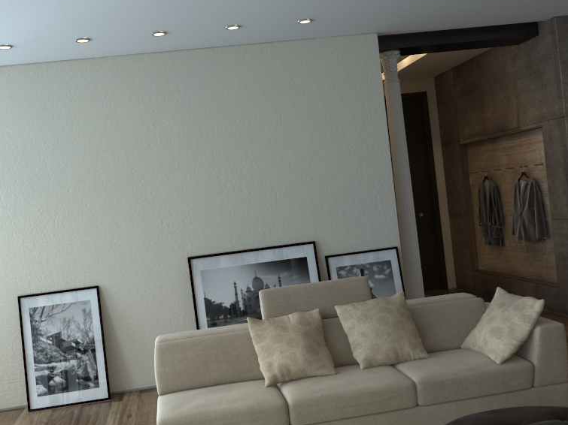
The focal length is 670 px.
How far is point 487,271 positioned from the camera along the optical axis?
28.6 ft

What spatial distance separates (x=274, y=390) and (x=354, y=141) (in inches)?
112

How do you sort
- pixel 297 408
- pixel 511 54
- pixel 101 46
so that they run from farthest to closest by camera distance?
pixel 511 54, pixel 101 46, pixel 297 408

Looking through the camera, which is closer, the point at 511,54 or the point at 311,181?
the point at 311,181

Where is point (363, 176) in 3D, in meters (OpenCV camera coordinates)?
(0.74, -0.34, 6.28)

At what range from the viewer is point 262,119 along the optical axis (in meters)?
6.12

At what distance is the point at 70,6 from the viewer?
4.39 metres

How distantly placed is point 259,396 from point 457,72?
605 cm

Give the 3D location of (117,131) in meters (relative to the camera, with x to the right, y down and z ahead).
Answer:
(-1.48, -0.72, 5.89)

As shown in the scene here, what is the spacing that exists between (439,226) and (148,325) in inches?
197

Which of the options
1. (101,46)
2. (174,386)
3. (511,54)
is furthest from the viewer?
(511,54)

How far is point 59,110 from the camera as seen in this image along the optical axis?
580 cm

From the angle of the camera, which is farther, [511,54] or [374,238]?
[511,54]

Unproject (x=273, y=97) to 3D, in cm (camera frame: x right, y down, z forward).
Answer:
(-10, -106, 614)

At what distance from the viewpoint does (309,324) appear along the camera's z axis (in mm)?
4495

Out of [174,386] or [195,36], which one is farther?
[195,36]

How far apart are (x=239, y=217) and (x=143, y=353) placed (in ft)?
4.94

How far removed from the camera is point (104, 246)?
5.87 m

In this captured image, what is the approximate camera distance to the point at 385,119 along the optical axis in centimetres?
632

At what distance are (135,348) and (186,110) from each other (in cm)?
220

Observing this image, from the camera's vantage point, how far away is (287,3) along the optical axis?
4.98m

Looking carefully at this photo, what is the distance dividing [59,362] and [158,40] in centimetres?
289

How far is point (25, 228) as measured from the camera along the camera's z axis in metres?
5.75
